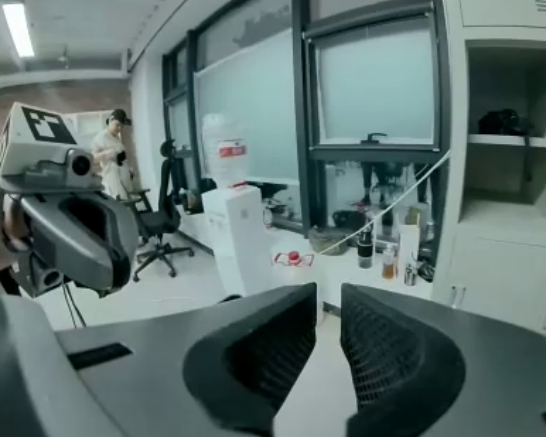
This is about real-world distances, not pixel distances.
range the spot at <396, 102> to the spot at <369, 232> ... 79.4 cm.
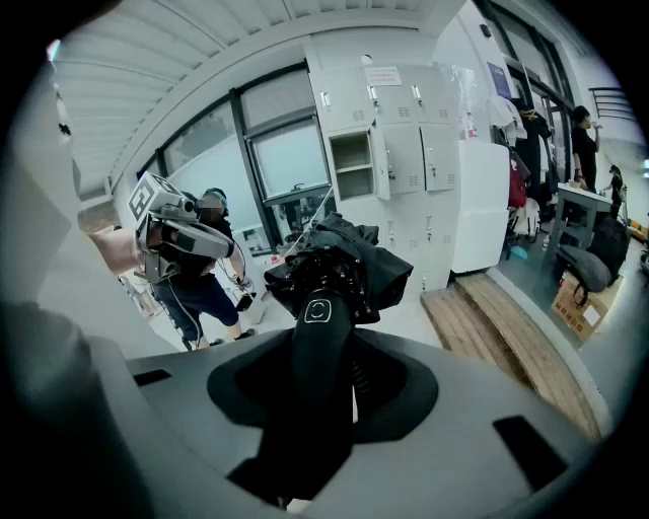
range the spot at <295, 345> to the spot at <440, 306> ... 138.6 cm.
